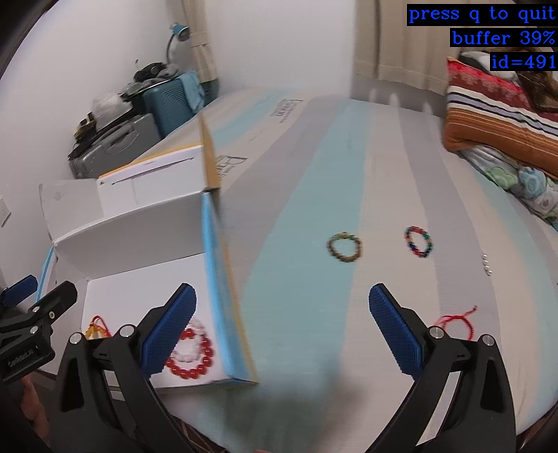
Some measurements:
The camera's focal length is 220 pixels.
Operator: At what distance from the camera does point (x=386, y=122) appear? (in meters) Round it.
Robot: Its depth is about 0.77 meters.
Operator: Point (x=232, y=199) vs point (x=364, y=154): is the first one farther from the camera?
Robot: no
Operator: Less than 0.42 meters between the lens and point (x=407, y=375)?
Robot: yes
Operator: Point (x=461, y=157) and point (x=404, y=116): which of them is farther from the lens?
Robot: I'd go with point (x=404, y=116).
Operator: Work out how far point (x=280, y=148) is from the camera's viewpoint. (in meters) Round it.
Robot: Somewhere near 0.64 meters.
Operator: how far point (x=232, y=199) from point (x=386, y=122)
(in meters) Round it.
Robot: I'd say 0.75 meters.
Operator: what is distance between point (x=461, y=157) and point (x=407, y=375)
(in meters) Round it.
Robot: It comes to 0.85 meters.
